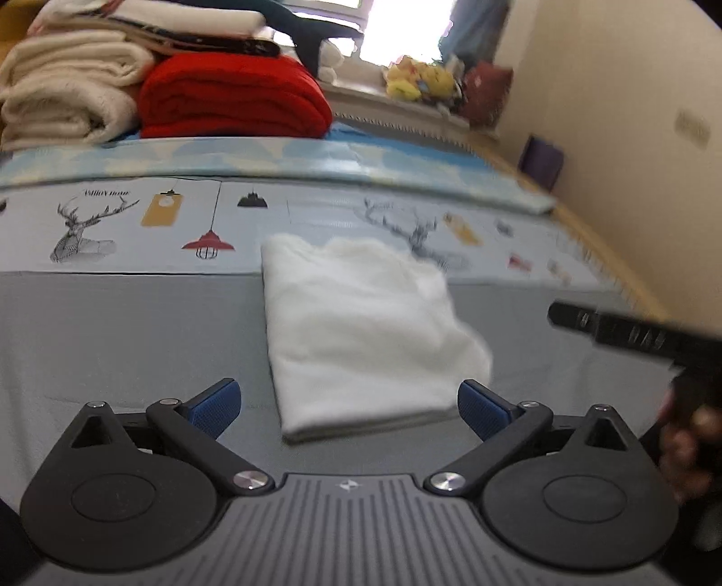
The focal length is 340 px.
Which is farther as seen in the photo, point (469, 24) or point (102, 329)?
point (469, 24)

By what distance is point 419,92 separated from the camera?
1.30m

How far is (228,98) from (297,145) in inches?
9.33

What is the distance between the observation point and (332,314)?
33.7 cm

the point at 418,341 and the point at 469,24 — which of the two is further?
the point at 469,24

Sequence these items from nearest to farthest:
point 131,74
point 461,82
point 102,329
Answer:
1. point 102,329
2. point 131,74
3. point 461,82

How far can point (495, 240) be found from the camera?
0.71 m

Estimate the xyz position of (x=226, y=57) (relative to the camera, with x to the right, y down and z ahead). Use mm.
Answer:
(-340, -659, 687)

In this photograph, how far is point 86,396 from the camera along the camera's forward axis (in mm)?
241

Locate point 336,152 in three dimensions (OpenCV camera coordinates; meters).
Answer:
(-0.042, -0.408, 0.862)

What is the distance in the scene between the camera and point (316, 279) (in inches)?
14.66

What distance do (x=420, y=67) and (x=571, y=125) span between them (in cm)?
77.4

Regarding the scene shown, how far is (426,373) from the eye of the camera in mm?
339

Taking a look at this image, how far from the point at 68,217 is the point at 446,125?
5.004 feet

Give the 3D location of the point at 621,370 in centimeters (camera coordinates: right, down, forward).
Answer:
(50.1, 13.0, 46.6)

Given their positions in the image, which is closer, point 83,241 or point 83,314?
point 83,314

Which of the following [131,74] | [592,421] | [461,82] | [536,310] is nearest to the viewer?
[592,421]

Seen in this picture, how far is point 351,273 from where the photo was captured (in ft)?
1.35

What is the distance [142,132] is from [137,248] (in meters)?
0.57

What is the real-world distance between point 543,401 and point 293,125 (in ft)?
2.92

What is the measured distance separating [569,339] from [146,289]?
654mm

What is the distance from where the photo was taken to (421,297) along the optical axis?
15.75 inches

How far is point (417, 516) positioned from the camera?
0.165 feet
